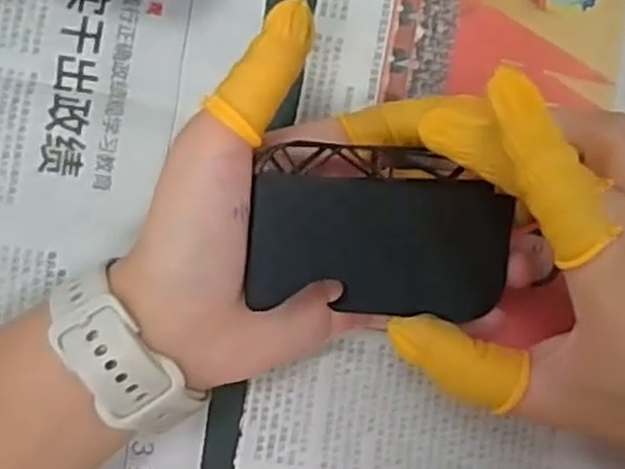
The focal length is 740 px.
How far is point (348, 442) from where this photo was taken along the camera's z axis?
0.934 ft

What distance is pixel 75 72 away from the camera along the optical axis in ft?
0.964

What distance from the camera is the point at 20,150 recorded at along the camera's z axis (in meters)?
0.289

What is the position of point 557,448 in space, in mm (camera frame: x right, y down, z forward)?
(101, 88, 294)

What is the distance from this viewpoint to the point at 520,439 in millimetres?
293

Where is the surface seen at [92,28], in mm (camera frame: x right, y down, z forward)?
(-84, -80, 294)

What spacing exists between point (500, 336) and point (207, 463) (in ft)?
0.420

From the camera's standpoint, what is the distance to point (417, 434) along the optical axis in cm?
28.9

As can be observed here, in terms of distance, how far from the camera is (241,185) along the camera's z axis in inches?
9.10

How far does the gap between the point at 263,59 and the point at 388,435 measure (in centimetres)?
15.2

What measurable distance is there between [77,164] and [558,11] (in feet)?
0.659

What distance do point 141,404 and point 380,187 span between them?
0.103 m

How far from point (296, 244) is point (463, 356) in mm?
65

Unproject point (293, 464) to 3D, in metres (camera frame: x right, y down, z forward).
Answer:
(-0.006, 0.087, 0.279)

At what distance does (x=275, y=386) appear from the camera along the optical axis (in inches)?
11.23

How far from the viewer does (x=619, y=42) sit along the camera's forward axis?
298 millimetres

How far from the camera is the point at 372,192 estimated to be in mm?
245

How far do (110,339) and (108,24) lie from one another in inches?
5.17
